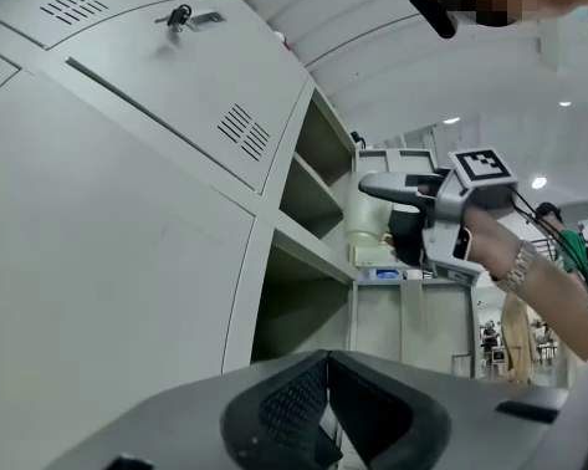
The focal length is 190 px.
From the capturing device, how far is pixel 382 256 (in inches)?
15.90

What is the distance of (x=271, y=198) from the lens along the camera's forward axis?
24.7cm

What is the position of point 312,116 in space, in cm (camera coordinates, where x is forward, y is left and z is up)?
(51.5, -4.6, 35.0)

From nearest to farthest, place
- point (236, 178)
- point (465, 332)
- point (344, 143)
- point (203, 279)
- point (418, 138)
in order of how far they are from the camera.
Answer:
point (203, 279) < point (236, 178) < point (465, 332) < point (344, 143) < point (418, 138)

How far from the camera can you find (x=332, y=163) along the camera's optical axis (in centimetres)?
65.2

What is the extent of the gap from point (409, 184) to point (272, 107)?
24.6 centimetres

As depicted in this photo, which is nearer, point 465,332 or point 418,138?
point 465,332

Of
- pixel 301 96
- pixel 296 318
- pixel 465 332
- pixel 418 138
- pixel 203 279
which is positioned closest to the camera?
pixel 203 279

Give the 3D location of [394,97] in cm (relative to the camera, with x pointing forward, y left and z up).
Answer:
(122.2, -75.1, 112.7)

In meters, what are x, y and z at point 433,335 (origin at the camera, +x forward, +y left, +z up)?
(0.268, -0.264, -0.188)

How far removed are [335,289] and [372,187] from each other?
1.043ft

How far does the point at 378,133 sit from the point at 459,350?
1.497 metres

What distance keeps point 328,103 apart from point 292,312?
2.045ft

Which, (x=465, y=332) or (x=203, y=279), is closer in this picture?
(x=203, y=279)

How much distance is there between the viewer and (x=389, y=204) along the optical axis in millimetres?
241

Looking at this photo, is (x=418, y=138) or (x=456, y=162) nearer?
(x=456, y=162)

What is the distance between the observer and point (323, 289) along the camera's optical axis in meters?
0.489

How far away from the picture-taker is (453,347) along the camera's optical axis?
238 millimetres

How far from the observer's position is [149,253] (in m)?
0.130

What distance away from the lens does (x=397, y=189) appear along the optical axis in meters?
0.199

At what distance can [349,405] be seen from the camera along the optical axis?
2.79 inches

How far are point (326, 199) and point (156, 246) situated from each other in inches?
17.34

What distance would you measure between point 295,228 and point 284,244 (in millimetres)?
28
